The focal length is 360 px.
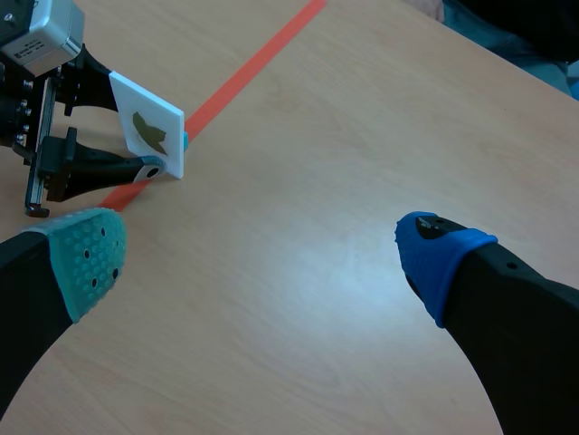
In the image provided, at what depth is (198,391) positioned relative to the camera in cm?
27.1

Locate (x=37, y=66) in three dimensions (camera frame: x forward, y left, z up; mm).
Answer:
(216, 160, 92)

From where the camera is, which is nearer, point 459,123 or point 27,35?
point 27,35

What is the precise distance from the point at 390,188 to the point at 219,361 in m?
0.243

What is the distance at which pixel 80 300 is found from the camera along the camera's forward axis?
0.096 m

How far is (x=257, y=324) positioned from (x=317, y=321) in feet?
0.175

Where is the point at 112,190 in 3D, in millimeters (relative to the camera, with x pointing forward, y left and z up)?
(324, 168, 23)

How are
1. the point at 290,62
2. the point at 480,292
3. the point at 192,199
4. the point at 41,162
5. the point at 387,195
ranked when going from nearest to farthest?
the point at 480,292, the point at 41,162, the point at 192,199, the point at 387,195, the point at 290,62

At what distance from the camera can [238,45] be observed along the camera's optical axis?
1.411 feet

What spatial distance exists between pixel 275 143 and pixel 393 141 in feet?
0.465

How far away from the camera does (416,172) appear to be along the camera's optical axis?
40.3 centimetres

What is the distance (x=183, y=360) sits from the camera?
279 millimetres

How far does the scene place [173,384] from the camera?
270 millimetres

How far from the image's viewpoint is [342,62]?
45.4 cm

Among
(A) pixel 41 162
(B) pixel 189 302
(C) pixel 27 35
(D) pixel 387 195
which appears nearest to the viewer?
(C) pixel 27 35

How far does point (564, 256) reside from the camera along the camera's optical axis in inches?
15.54

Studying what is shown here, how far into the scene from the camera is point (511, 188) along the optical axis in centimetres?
42.3

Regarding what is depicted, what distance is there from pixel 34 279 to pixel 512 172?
19.16 inches

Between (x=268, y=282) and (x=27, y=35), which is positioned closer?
(x=27, y=35)

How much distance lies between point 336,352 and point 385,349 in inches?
1.79

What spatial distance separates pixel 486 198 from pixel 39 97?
433mm

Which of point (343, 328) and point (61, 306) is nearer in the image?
point (61, 306)

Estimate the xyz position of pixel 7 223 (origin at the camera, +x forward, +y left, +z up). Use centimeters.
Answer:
(29.5, 24.3, -0.6)
